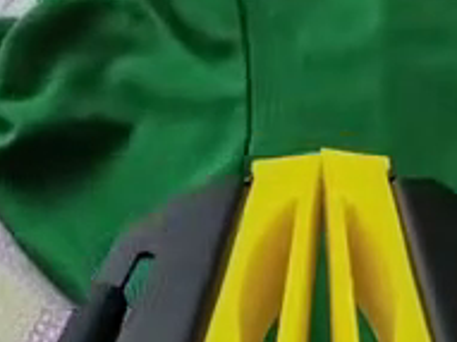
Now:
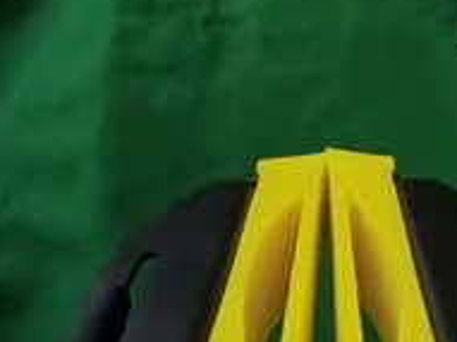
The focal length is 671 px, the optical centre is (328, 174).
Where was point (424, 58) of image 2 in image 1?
out of view
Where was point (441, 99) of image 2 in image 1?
out of view
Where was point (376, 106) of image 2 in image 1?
out of view
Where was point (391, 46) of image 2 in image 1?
out of view
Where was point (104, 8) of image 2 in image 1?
out of view
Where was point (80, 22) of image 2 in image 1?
out of view
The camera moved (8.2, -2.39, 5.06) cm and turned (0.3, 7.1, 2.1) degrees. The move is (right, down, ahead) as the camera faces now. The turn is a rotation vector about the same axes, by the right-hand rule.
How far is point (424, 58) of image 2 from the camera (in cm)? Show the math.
Same point in image 1: out of view, so can't triangulate
Estimated depth ~ 31.9 cm
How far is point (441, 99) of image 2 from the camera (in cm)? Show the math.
Same point in image 1: out of view, so can't triangulate
Estimated depth ~ 31.3 cm
